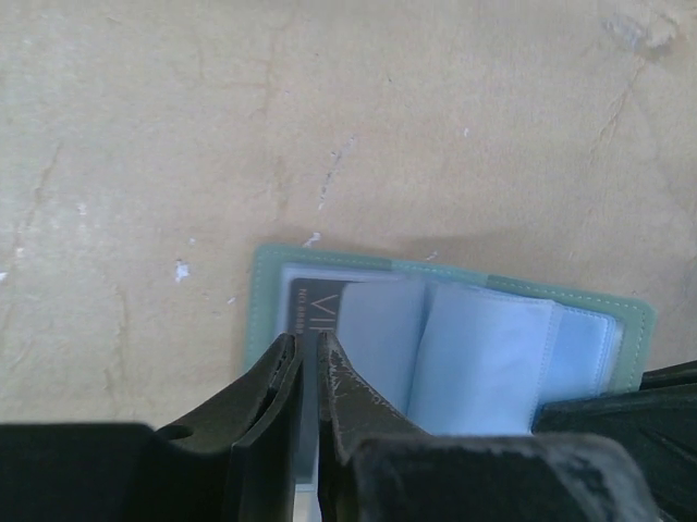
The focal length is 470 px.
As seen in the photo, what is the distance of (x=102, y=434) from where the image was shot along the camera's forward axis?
0.032 meters

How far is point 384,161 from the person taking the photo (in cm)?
20.5

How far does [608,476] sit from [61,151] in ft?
0.636

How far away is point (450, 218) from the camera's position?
21.5cm

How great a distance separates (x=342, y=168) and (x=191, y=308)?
0.085 meters

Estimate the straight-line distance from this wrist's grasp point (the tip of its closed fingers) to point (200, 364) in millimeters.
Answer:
63

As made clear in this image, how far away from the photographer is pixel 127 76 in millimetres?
175

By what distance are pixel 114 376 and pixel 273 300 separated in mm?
68

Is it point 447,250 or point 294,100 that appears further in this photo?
point 447,250

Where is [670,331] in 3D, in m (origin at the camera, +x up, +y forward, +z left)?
(-0.038, 0.254, -0.172)

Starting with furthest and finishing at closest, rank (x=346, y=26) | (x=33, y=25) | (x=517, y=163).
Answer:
(x=517, y=163) → (x=346, y=26) → (x=33, y=25)

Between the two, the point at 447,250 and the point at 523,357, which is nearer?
the point at 523,357

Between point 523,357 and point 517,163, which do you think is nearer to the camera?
point 523,357

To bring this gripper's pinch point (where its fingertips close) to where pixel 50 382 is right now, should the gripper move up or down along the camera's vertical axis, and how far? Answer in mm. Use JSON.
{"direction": "down", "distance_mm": 19}

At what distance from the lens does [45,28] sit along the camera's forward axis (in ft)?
0.548

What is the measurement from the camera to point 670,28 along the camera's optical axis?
246mm

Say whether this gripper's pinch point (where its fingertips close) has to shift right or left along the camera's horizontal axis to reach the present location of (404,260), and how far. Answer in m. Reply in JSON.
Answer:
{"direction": "right", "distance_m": 0.037}

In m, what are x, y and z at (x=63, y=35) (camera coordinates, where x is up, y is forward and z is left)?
(0.084, 0.169, 0.105)

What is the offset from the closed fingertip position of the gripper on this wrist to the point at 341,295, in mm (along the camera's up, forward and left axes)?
(12, 48, -9)

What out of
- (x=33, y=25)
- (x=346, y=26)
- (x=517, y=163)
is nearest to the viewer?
(x=33, y=25)

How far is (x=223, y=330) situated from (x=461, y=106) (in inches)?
5.67

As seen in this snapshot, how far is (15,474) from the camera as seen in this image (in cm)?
2.9

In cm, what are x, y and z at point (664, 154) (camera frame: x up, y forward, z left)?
(5.5, 24.8, -16.5)

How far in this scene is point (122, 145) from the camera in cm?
17.6

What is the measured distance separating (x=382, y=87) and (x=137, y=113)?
10.1cm

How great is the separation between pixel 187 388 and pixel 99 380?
0.033m

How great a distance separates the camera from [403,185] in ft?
0.683
